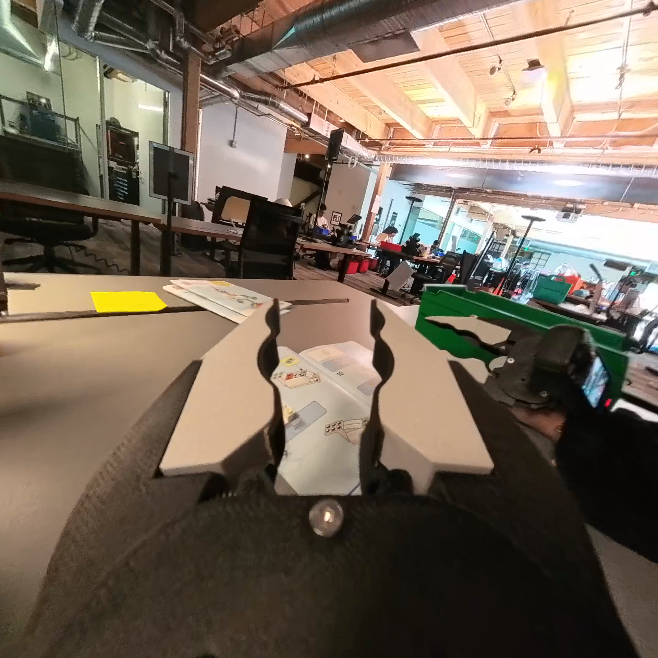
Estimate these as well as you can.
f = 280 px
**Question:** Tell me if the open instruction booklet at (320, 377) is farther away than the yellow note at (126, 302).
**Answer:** Nope.

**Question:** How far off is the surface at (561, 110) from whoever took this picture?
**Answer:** 4.0 meters.

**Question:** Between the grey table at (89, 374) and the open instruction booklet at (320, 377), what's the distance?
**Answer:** 0.2 meters.

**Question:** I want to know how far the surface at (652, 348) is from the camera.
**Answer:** 4.6 meters.

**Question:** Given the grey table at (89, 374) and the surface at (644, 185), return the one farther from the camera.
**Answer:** The surface at (644, 185).

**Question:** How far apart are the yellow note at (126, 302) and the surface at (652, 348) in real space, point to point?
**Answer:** 7.0 meters.

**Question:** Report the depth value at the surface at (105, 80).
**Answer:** 4.3 meters.

